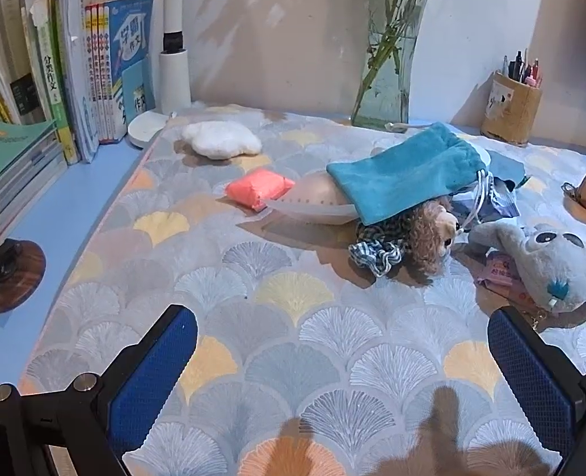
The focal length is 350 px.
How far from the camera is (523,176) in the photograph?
12.00 inches

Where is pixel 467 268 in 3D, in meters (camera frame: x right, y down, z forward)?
(0.148, 0.028, 0.272)

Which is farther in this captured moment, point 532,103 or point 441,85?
point 441,85

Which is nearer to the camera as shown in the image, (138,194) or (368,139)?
(138,194)

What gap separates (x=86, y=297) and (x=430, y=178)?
11.46 inches

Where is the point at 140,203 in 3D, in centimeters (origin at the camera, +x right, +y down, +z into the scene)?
(-15.7, -3.2, 33.0)

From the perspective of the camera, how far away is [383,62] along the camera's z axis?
44.9cm

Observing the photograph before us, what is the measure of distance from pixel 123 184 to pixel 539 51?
2.271 ft

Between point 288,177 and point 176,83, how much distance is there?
0.259 m

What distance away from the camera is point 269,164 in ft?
1.302

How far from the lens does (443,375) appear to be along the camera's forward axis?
0.202 m

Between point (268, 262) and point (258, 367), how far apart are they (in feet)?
0.304

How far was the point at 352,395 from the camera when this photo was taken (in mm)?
196

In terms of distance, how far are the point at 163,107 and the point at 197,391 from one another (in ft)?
1.463

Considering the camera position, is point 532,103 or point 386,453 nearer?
point 386,453

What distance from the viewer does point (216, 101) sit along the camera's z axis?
0.556 meters

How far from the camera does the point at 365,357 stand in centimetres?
21.6

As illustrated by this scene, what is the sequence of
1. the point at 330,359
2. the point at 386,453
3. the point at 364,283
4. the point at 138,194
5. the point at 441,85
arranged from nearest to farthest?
the point at 386,453 < the point at 330,359 < the point at 364,283 < the point at 138,194 < the point at 441,85

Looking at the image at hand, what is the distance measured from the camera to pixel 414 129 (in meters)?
0.505

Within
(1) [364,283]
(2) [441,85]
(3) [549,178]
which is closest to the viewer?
(1) [364,283]

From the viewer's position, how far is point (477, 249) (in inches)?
11.07

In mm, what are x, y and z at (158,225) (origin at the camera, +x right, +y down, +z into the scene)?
(-125, -10, 307)

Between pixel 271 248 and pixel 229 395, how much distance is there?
13.3 centimetres
